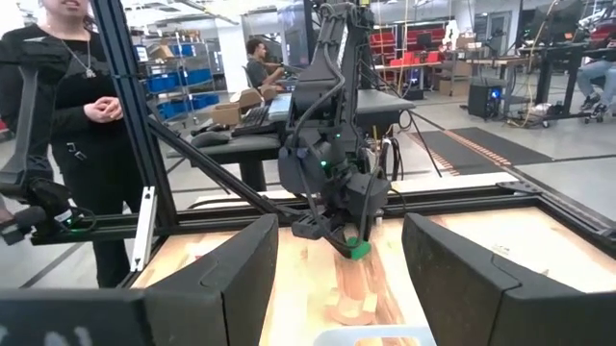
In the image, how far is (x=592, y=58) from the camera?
12.215ft

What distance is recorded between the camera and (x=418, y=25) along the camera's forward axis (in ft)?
14.78

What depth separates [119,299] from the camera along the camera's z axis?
35 mm

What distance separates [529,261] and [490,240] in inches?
2.60

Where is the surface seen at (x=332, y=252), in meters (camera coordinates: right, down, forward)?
(0.035, 0.131, 0.522)

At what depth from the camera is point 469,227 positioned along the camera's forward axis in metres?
0.55

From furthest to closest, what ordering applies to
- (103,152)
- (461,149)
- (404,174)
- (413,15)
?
1. (413,15)
2. (461,149)
3. (404,174)
4. (103,152)

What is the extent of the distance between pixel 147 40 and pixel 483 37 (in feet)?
15.32

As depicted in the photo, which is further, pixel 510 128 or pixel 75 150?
pixel 510 128

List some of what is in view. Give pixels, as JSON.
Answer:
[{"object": "person", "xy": [67, 95]}]

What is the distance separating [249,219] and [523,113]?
4701 millimetres

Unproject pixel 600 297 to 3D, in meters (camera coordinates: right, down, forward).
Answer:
(0.038, 0.016, 0.040)

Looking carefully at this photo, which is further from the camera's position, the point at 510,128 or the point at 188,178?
the point at 510,128

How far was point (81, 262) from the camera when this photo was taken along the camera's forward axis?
2001 millimetres

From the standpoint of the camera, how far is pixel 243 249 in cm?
7.6

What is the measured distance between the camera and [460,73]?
15.648 feet

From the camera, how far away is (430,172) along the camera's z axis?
2.97 m

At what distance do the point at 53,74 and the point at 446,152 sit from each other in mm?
3472
